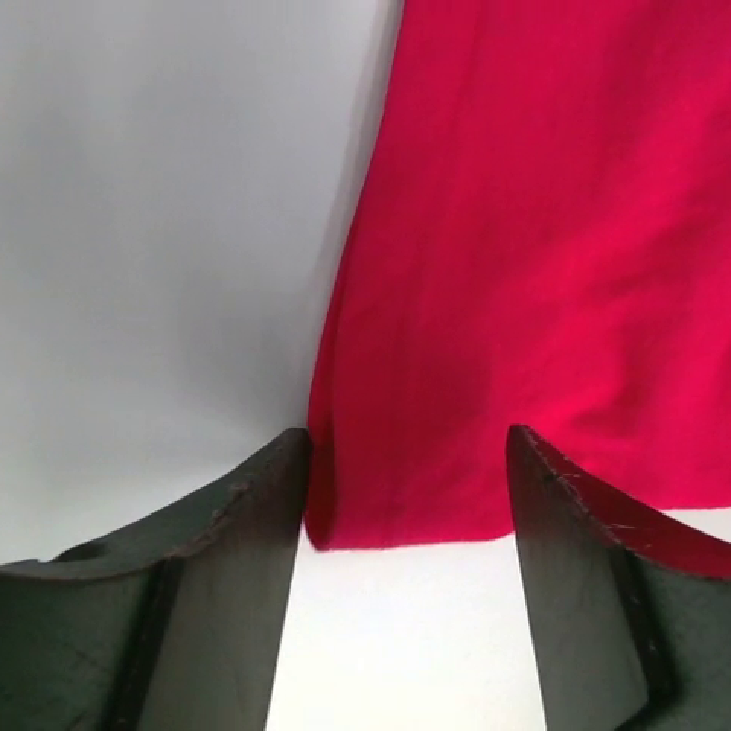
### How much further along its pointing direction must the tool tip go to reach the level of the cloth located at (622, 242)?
37 millimeters

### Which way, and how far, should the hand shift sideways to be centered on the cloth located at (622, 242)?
55 millimeters to the right

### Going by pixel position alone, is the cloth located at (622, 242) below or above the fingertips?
above

